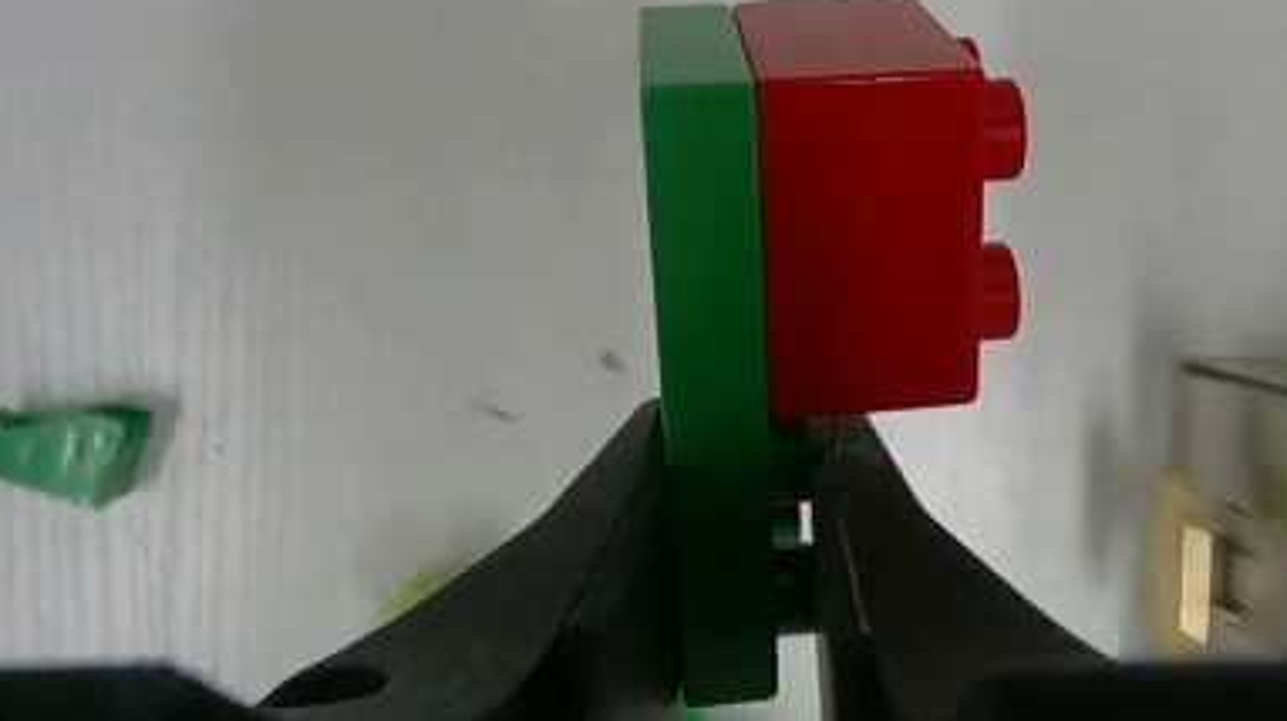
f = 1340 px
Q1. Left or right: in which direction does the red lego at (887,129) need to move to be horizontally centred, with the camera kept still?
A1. Left.

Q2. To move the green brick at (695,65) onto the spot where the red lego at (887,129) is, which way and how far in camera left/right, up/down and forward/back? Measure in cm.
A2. Right: 1.6 cm, down: 0.6 cm, back: 0.4 cm.

